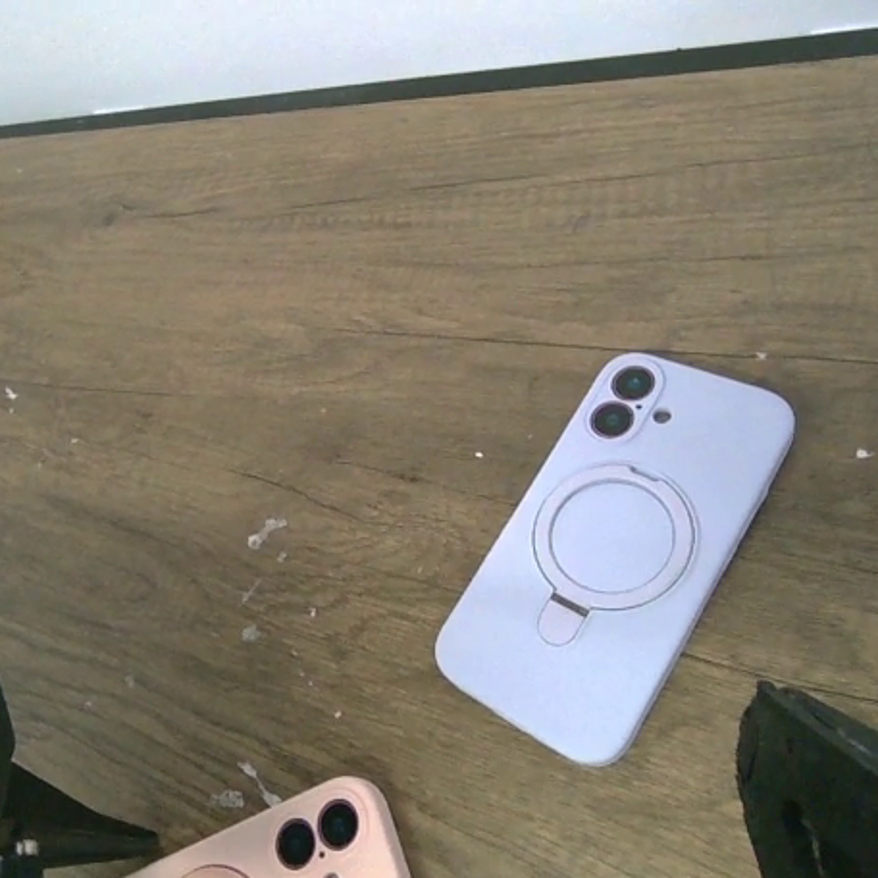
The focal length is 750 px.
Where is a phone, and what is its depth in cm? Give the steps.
Position in the image: (565, 634)
Opposite edges: (515, 725), (706, 372)
Span in pixels = sqrt((706 - 515)^2 + (725 - 372)^2) = 401 px
Physical span ≈ 15.0 cm
Depth = focal length * physical span / span in pixels = 750 * 15.0 / 401 = 28.1 cm
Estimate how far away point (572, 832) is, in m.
0.246
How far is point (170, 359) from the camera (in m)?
0.433
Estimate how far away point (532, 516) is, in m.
0.290
